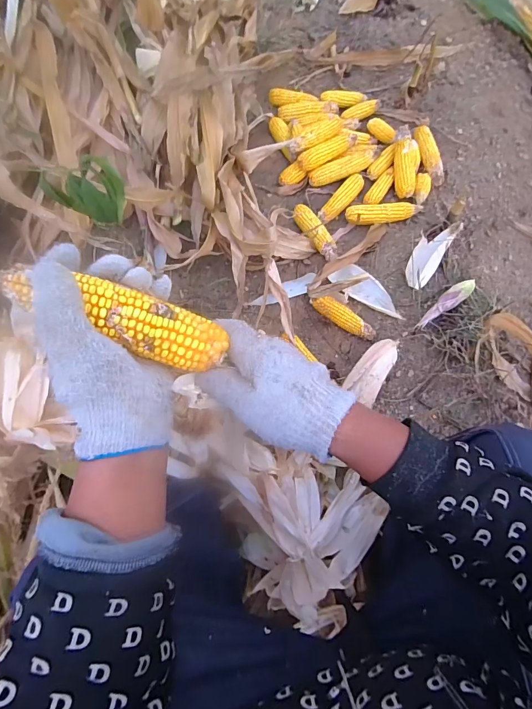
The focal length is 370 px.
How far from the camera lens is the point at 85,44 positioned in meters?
0.94

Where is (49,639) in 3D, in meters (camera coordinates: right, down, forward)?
(-0.139, 0.184, 0.262)

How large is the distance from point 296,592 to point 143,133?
1065 millimetres

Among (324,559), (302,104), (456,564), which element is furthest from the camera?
(302,104)

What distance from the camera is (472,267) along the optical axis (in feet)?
2.85

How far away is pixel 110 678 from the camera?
0.857 ft

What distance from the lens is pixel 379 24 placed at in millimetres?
1143

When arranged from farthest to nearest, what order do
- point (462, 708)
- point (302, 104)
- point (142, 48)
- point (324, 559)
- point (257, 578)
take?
point (302, 104), point (142, 48), point (257, 578), point (324, 559), point (462, 708)

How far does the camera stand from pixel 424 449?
300 mm

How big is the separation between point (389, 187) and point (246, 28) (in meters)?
0.65

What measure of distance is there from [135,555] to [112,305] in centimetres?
18.0

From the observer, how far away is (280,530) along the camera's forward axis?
65.4cm

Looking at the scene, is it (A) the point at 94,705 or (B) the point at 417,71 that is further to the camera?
(B) the point at 417,71

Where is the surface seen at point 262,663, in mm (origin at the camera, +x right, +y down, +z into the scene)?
(-2, 292, 371)

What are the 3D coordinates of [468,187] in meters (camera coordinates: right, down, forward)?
(0.537, -0.444, 0.920)

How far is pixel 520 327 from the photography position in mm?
671

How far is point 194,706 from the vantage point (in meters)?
0.33

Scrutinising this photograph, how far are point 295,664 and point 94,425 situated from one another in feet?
1.02

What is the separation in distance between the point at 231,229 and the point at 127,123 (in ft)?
1.41

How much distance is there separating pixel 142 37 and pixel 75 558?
3.860 feet

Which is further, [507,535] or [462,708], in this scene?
[507,535]

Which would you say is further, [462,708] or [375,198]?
[375,198]

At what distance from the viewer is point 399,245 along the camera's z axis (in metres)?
0.92
